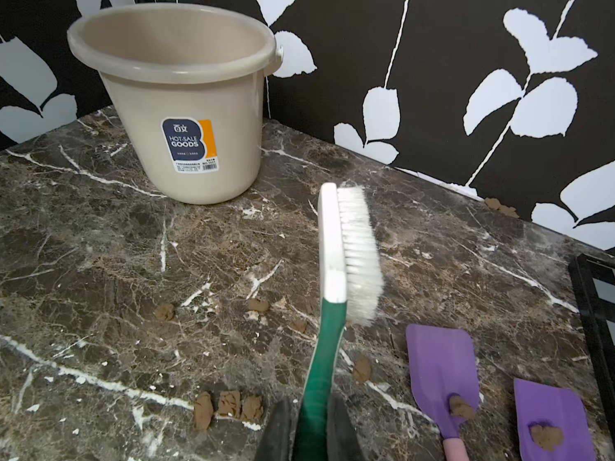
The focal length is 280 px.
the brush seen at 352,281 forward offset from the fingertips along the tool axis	5 centimetres
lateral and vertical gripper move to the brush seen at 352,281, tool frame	2 centimetres to the right, 2 centimetres up
